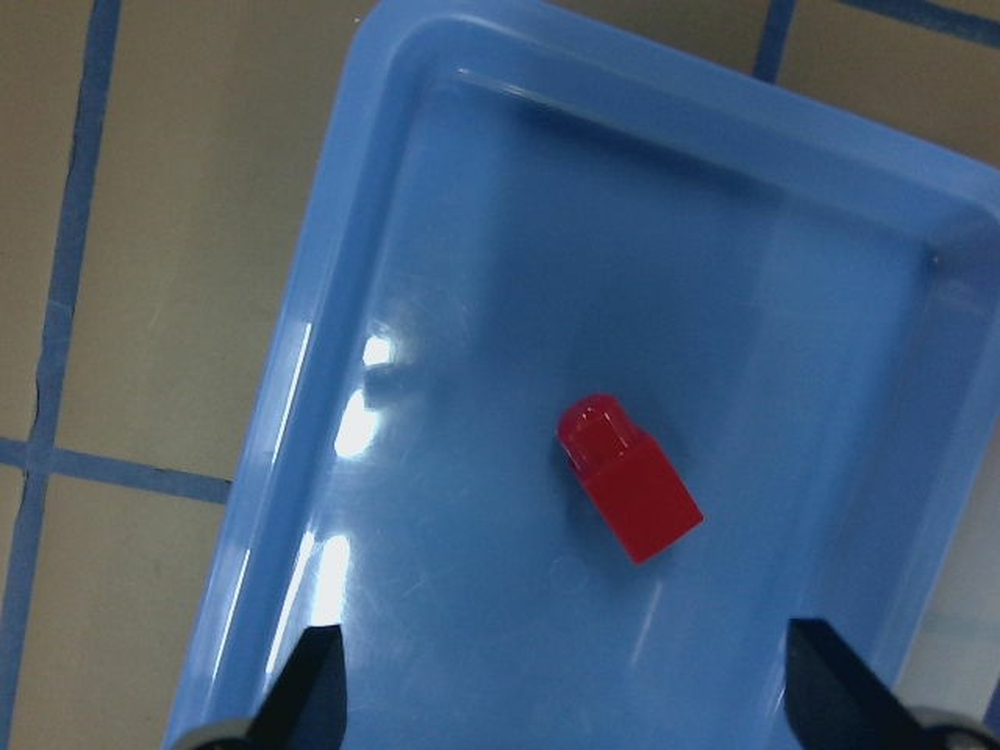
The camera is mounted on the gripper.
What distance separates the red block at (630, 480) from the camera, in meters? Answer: Estimated at 0.248 meters.
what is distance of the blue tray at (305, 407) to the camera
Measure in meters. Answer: Around 0.246 meters.
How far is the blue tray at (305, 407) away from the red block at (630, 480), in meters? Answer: Roughly 0.114 meters.
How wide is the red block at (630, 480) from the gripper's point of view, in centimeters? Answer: About 2.9 centimeters across.
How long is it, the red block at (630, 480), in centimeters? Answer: Probably 5.9 centimeters.
